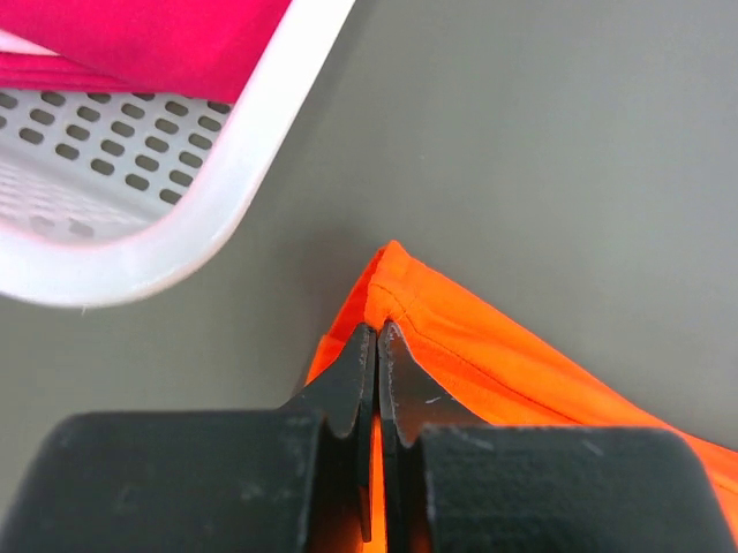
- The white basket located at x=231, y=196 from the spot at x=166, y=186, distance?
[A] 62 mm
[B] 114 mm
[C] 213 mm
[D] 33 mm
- B
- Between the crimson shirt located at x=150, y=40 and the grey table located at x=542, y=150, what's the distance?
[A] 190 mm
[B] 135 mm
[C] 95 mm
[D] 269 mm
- A
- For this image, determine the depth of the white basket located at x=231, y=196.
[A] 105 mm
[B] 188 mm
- A
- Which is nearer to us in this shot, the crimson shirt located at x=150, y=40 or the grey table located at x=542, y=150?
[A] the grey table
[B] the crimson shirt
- B
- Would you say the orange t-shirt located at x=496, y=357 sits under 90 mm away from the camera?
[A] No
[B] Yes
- A
